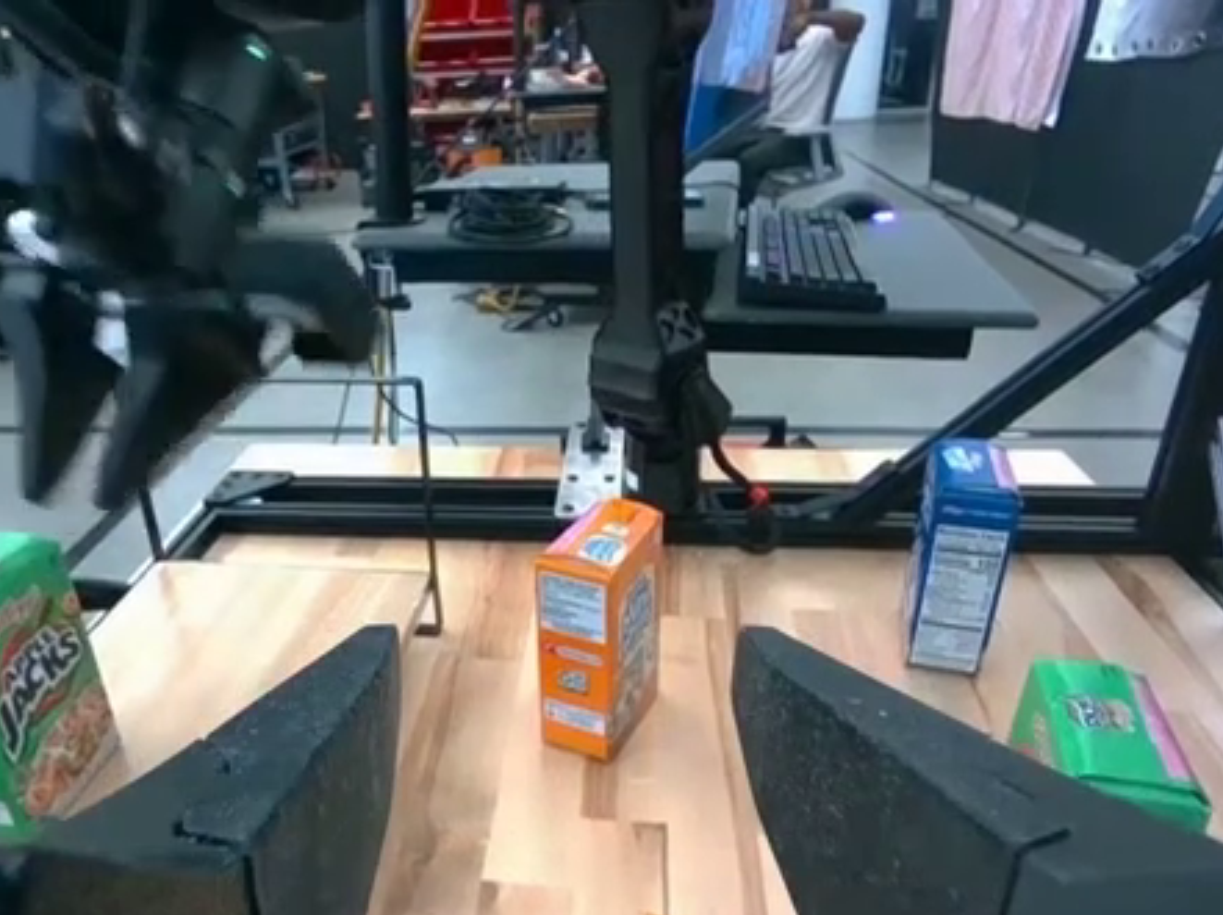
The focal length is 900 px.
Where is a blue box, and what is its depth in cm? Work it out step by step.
Position in the image: (969, 514)
Opposite edges: (940, 667), (983, 440)
Apparent size = sqrt((983 - 940)^2 + (667 - 440)^2) = 231 px
Physical size: about 13.6 cm
Distance = focal length * physical size / apparent size = 900 * 13.6 / 231 = 53.0 cm
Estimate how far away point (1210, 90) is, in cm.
352.2
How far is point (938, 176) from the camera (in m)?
5.715
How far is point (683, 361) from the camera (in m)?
0.620
